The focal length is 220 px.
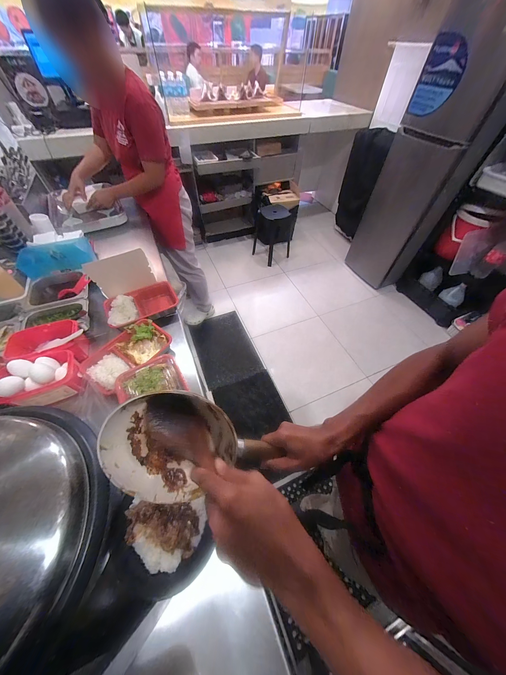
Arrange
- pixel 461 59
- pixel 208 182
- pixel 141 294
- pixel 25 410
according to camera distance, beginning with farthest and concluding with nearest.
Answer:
pixel 208 182, pixel 461 59, pixel 141 294, pixel 25 410

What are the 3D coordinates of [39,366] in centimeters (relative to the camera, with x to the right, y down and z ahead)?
(-50.0, 6.7, 50.9)

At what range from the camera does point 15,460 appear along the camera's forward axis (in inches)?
14.70

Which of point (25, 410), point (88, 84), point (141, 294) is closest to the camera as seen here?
point (25, 410)

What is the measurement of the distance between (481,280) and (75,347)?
2172 mm

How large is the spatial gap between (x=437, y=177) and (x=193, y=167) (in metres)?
1.631

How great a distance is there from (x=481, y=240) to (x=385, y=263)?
546 millimetres

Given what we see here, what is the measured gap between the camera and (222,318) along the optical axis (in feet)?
5.379

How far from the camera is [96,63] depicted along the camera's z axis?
734 millimetres

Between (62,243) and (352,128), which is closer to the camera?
(62,243)

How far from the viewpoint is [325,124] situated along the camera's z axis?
162.7cm

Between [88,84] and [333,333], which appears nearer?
[88,84]

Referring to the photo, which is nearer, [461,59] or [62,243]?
[62,243]

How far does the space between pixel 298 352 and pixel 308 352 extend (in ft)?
0.206

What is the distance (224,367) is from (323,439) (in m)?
1.137

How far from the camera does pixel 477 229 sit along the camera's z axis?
129.9cm

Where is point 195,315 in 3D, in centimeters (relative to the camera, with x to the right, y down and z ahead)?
(-42.8, -16.4, 162.3)

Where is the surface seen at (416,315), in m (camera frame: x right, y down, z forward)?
(1.245, -0.171, 1.657)

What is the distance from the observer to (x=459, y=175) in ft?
4.179

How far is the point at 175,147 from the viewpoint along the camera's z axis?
1.508m

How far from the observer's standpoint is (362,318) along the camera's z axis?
167.2cm

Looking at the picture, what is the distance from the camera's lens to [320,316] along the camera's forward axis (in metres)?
1.686

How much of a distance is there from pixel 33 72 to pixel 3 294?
6.435ft
